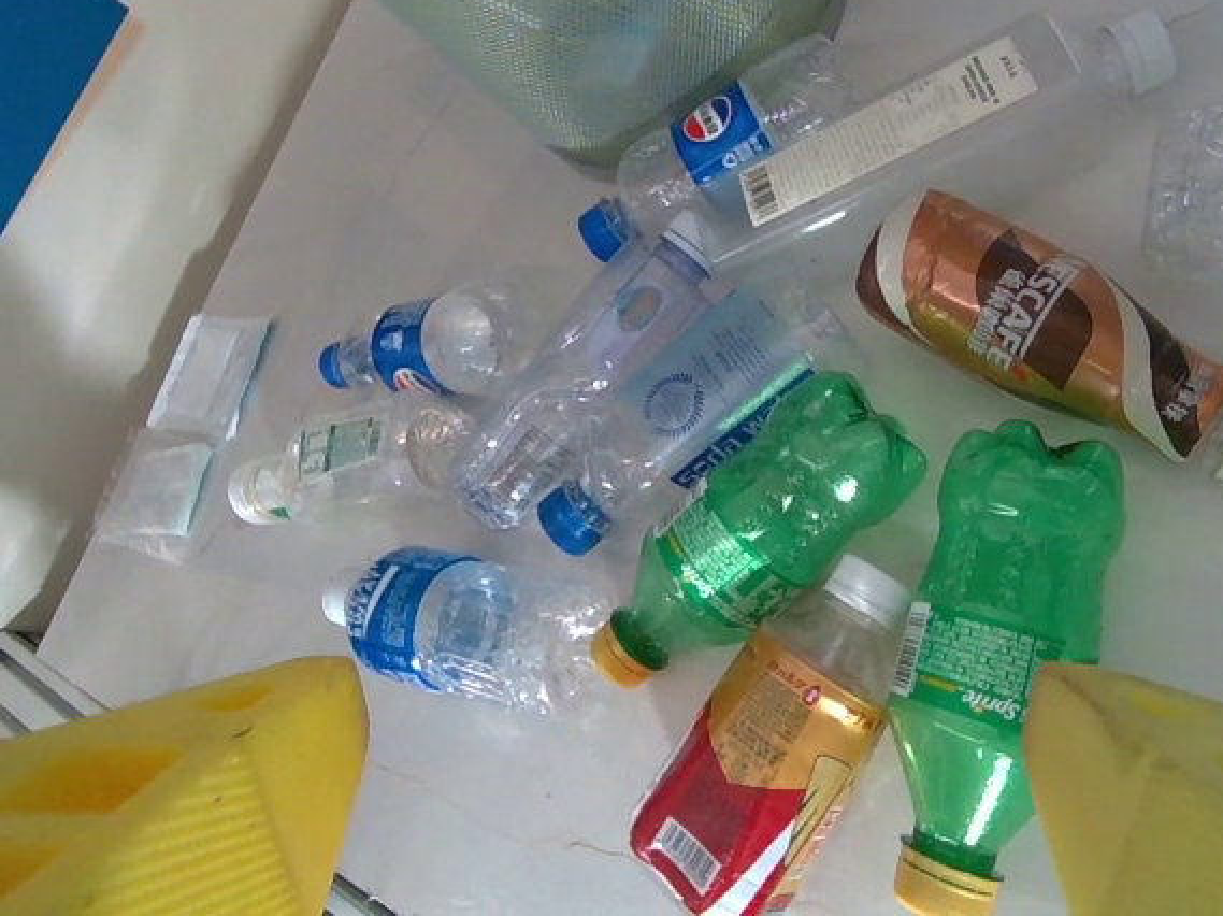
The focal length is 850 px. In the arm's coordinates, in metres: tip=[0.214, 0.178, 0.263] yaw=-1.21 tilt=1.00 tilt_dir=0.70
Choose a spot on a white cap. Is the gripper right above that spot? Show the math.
White cap: pixel (1140, 52)
Spot straight below the gripper: (997, 766)
Error right in the picture ≈ 0.091 m
Error up in the picture ≈ 0.262 m
Picture right, in the arm's axes = (cos(yaw), sin(yaw)) = (cos(-1.21), sin(-1.21)) = (0.353, -0.936)
Picture up, in the arm's axes = (-sin(yaw), cos(yaw)) = (0.936, 0.353)
Move = error right * picture right + error up * picture up = 0.091 * (0.353, -0.936) + 0.262 * (0.936, 0.353) = (0.277, 0.007) m
Goal = tip + move = (0.214, 0.178) + (0.277, 0.007) = (0.491, 0.185) m
Length of the move = sqrt(0.277^2 + 0.007^2) = 0.277 m
Lined up (within 0.02 m)? 0.277 >= 0.02, so no
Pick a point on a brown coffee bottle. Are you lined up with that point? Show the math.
Brown coffee bottle: pixel (1054, 327)
Spot straight below the gripper: (997, 766)
Error right in the picture ≈ 0.039 m
Error up in the picture ≈ 0.140 m
Picture right, in the arm's axes = (cos(yaw), sin(yaw)) = (cos(-1.21), sin(-1.21)) = (0.353, -0.936)
Picture up, in the arm's axes = (-sin(yaw), cos(yaw)) = (0.936, 0.353)
Move = error right * picture right + error up * picture up = 0.039 * (0.353, -0.936) + 0.140 * (0.936, 0.353) = (0.145, 0.013) m
Goal = tip + move = (0.214, 0.178) + (0.145, 0.013) = (0.359, 0.191) m
Length of the move = sqrt(0.145^2 + 0.013^2) = 0.146 m
Lined up (within 0.02 m)? 0.146 >= 0.02, so no
